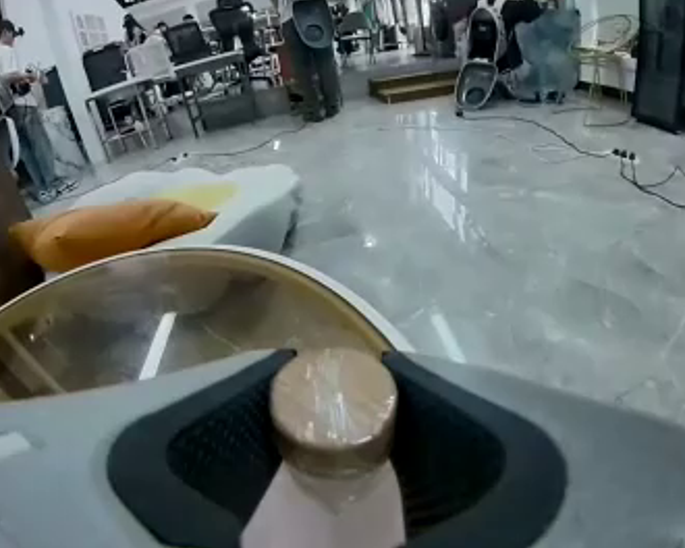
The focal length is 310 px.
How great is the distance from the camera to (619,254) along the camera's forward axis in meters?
0.765

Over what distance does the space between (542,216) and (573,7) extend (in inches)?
105.42

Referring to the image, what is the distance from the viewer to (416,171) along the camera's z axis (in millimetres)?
1416

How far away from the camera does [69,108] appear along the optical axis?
8.558 ft

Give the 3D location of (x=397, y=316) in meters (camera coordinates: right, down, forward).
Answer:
(0.138, 0.110, 0.800)

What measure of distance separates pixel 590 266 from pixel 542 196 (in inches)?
16.83

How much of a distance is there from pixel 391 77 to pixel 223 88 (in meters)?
2.043

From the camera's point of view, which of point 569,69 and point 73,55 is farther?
point 73,55

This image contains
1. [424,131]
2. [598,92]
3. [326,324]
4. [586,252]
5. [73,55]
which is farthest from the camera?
[73,55]

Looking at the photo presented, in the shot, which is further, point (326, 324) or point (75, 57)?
point (75, 57)

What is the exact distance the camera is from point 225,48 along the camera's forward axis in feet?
9.337

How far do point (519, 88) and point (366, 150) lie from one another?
1.619 m

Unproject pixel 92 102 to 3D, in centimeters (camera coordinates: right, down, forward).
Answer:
(-291.6, -180.2, 264.1)

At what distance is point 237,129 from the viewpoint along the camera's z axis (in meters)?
2.845

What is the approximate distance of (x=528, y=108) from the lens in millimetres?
1943

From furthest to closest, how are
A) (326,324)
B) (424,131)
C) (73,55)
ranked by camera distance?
1. (73,55)
2. (424,131)
3. (326,324)

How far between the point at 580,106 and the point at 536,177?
4.811 ft

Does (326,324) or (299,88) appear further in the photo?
(299,88)

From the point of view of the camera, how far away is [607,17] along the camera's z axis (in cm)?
166.3

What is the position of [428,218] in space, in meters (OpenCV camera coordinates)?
(0.315, -0.193, 1.103)

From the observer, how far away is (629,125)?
1.436 m

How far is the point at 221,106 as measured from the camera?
2993 millimetres

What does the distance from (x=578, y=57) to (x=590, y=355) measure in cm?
287.8
